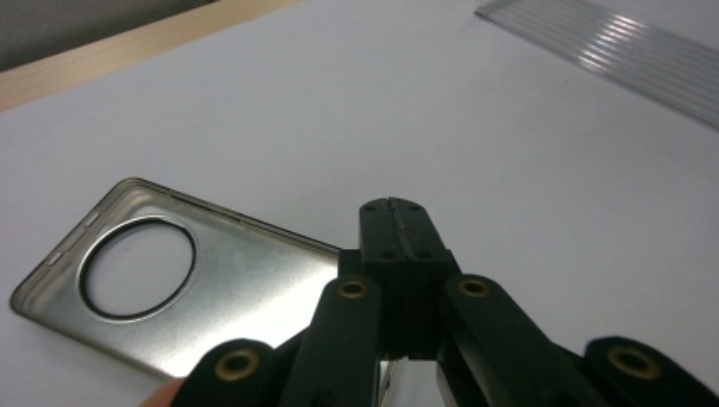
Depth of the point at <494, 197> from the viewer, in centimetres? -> 21.0 cm.
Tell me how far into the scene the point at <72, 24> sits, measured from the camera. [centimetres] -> 161.8 cm.
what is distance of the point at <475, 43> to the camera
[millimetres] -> 309 mm.
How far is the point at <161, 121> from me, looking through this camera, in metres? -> 0.248 m.
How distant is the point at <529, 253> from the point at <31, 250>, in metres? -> 0.256 m.
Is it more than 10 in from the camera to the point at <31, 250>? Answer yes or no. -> No.
